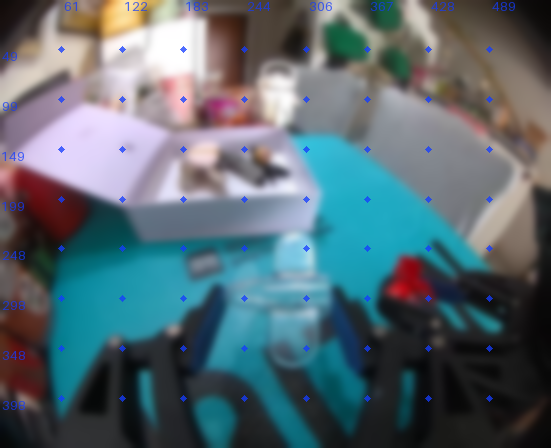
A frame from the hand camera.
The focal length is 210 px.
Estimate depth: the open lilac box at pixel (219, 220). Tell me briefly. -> The open lilac box at pixel (219, 220) sits about 0.225 m away.
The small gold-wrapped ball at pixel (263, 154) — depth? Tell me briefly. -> Approximately 0.311 m.
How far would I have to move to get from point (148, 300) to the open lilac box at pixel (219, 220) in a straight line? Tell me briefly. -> I'd say 0.115 m.
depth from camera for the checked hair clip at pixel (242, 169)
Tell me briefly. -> It's roughly 0.314 m from the lens.
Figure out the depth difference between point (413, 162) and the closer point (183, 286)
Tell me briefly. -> Around 0.236 m deeper.
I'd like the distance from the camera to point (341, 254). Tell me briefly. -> About 0.238 m.
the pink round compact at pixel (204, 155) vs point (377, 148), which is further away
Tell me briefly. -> My answer is point (377, 148).
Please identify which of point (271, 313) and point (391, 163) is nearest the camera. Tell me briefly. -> Looks like point (271, 313).
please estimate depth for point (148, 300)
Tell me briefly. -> 0.177 m or so.
